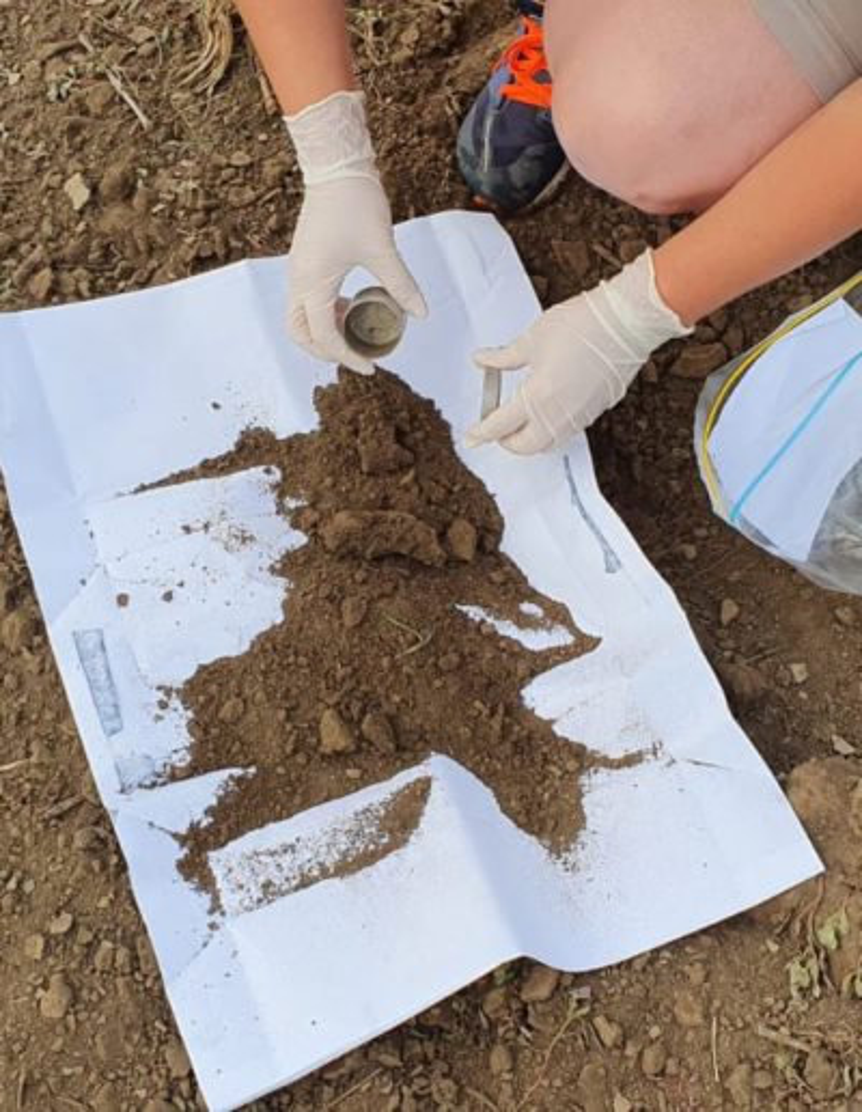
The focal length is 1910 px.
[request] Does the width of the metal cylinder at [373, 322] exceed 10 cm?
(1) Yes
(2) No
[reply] 2
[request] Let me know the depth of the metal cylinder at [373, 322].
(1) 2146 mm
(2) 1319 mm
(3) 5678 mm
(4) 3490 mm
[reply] 2
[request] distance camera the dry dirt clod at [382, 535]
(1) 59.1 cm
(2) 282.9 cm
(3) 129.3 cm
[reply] 3
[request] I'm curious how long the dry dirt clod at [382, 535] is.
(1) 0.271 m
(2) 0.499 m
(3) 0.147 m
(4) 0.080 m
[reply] 4
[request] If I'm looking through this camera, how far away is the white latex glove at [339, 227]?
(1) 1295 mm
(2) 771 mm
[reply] 1
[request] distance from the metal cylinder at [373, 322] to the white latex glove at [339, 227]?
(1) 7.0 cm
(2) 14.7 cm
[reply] 1
